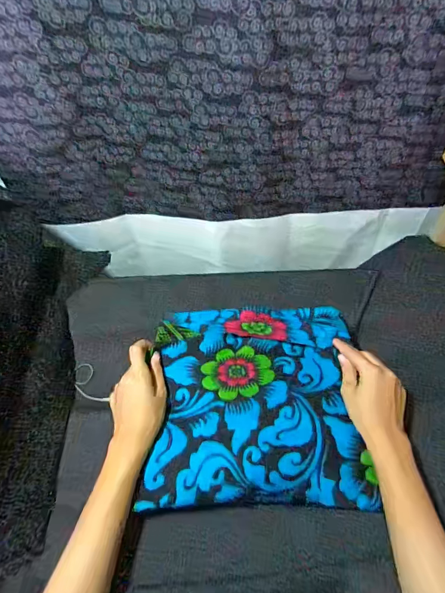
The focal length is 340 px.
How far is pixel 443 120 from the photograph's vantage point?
0.571 metres

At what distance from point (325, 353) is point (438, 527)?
8.61 inches

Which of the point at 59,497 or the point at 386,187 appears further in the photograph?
the point at 386,187

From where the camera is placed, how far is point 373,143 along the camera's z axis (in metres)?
0.614

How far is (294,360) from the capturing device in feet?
1.573

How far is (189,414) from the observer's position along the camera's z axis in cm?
44.5

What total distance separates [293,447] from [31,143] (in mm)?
647

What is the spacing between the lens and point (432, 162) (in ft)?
2.055

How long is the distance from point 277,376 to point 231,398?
7.0 centimetres

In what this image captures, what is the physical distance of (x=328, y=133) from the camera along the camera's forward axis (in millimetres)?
597

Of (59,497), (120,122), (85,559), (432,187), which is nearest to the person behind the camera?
(85,559)

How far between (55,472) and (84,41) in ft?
1.997

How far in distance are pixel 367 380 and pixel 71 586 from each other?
385 millimetres

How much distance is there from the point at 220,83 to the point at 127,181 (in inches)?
10.46

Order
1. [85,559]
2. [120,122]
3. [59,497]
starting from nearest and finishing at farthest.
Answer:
[85,559] → [59,497] → [120,122]

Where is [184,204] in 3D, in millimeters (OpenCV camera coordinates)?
(-82, -195, 724)

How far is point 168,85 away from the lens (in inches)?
20.93

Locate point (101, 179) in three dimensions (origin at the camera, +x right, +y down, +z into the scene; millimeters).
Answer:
(-241, -233, 680)

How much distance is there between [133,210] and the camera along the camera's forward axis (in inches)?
29.32

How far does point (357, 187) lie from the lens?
0.692 m

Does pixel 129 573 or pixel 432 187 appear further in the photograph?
pixel 432 187

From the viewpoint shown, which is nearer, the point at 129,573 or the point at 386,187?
the point at 129,573

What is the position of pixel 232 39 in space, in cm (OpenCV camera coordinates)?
(1.4, -35.8, 47.5)
